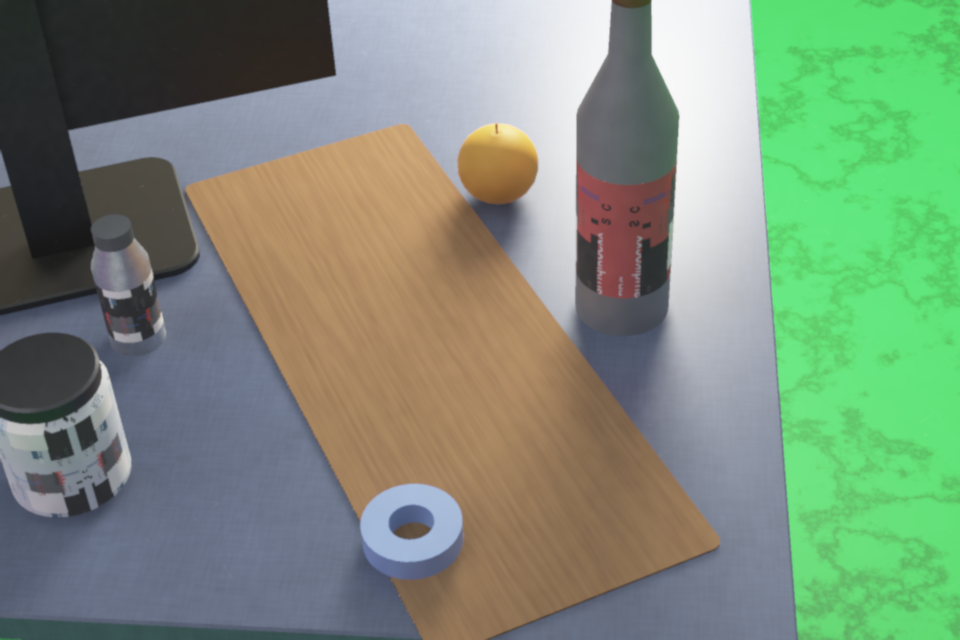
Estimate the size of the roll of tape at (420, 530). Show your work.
Physical span ≈ 6.9 cm
Opposite edges: (362, 538), (462, 525)
Span in pixels = √((462 - 362)² + (538 - 525)²) = 101 px
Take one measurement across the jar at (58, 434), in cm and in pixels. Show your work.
Physical span ≈ 13.1 cm
Opposite edges: (32, 335), (80, 513)
Span in pixels = √((80 - 32)² + (513 - 335)²) = 184 px
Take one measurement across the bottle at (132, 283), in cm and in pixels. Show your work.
Physical span ≈ 4.4 cm
Opposite edges: (97, 292), (153, 278)
Span in pixels = √((153 - 97)² + (292 - 278)²) = 58 px
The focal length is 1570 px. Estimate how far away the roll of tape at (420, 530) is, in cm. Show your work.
Depth = focal length × physical span / span in pixels = 1570 × 6.9 / 101 = 107.3 cm
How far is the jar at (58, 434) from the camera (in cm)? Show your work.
Depth = focal length × physical span / span in pixels = 1570 × 13.1 / 184 = 111.8 cm
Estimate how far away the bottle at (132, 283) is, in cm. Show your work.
Depth = focal length × physical span / span in pixels = 1570 × 4.4 / 58 = 119.1 cm
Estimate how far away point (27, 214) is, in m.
1.306
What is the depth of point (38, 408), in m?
1.056
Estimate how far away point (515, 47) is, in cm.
157.5
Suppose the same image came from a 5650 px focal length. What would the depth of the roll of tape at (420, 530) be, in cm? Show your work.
Depth = focal length × physical span / span in pixels = 5650 × 6.9 / 101 = 386.0 cm
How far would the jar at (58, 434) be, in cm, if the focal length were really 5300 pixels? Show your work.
Depth = focal length × physical span / span in pixels = 5300 × 13.1 / 184 = 377.3 cm
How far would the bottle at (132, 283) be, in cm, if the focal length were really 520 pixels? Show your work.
Depth = focal length × physical span / span in pixels = 520 × 4.4 / 58 = 39.4 cm
